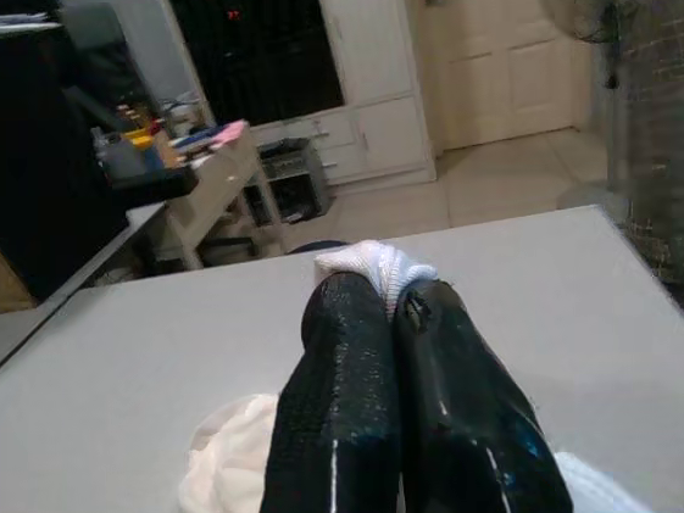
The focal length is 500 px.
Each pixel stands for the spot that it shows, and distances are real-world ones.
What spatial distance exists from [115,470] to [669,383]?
0.443 m

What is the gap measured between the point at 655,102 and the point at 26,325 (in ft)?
3.545

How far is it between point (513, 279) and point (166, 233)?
78.1cm

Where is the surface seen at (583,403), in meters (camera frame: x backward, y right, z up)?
(-0.356, 0.176, -0.108)

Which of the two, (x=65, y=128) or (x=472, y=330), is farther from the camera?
(x=65, y=128)

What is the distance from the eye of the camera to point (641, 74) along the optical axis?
870mm

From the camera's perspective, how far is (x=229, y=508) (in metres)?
0.319

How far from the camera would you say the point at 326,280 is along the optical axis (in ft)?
0.289

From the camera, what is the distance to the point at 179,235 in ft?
3.489

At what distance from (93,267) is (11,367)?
0.247 meters

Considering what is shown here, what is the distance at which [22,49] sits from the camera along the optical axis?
0.785m

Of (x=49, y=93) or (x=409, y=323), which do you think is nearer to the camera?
(x=409, y=323)

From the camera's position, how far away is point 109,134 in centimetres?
106.8

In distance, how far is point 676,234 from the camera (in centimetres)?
85.2

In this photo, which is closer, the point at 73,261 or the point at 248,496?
the point at 248,496

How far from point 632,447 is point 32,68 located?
0.944m

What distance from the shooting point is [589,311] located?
440 millimetres

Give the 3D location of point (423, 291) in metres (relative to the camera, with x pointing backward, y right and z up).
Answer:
(-0.084, 0.014, -0.006)

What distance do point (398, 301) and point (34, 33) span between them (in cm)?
96.5

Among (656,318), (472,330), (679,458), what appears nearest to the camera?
(472,330)

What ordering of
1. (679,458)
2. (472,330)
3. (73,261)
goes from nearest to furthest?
1. (472,330)
2. (679,458)
3. (73,261)

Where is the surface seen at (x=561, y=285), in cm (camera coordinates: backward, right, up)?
(-48.3, 21.6, -2.9)

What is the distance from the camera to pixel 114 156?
3.499 feet
